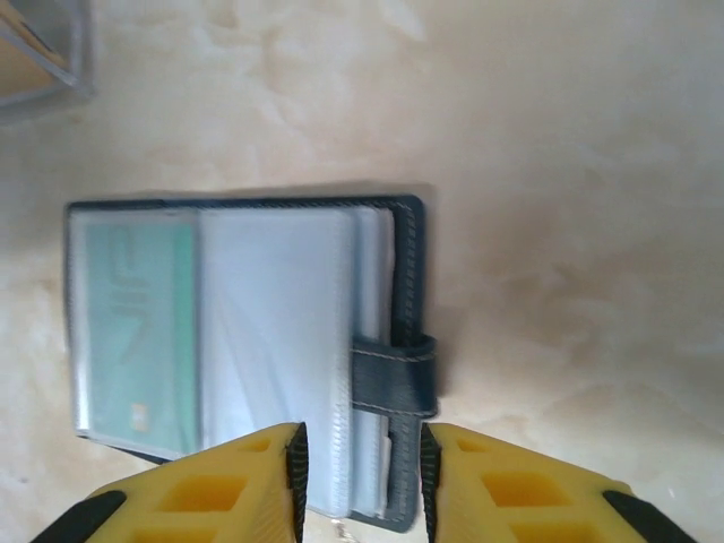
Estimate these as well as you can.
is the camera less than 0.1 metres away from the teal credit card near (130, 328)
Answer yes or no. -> No.
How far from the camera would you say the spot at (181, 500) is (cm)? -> Roughly 6.9 centimetres.
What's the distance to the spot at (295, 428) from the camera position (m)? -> Roughly 0.088 metres.
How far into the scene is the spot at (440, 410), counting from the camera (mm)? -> Roughly 134 millimetres.
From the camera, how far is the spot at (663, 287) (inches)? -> Roughly 4.3 inches.
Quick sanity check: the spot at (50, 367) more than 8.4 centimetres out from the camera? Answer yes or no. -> Yes.
